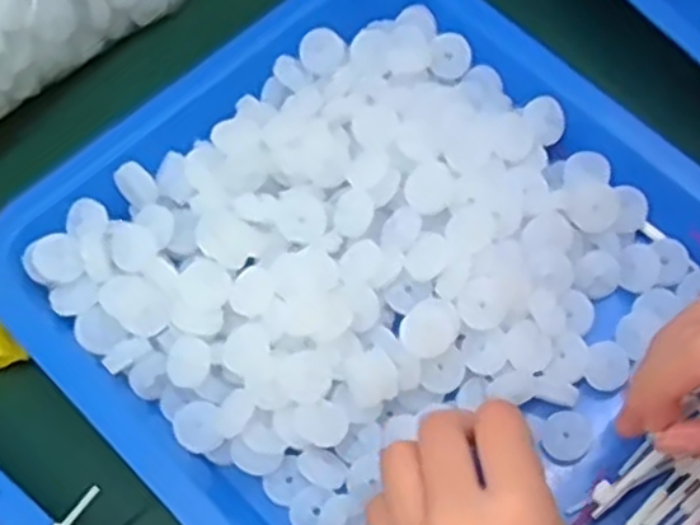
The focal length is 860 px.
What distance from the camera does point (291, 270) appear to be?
1.205ft

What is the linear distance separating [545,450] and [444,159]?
0.14 m

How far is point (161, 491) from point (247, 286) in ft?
0.30

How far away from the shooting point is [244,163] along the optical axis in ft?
1.30

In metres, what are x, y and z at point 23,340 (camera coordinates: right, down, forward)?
(-0.133, 0.034, 0.370)

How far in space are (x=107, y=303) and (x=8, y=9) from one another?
0.469 feet

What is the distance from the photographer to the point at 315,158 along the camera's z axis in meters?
0.39

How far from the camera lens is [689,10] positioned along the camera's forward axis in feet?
1.54

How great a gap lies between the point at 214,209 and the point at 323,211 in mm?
48

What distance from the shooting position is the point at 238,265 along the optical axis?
0.37 metres

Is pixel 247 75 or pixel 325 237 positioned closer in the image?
pixel 325 237

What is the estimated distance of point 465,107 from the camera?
1.324 ft

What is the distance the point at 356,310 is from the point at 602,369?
10.8 centimetres

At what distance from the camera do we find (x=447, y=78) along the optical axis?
428 mm

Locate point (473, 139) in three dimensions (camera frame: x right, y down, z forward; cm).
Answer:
(5.6, -5.4, 39.5)

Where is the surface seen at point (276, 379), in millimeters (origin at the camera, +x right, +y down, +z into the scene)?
(-28, 47, 341)

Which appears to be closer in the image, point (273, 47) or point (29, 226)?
point (29, 226)

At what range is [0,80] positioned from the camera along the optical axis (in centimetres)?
43.1

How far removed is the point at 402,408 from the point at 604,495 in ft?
0.30

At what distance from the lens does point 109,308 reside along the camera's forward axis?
1.236 feet
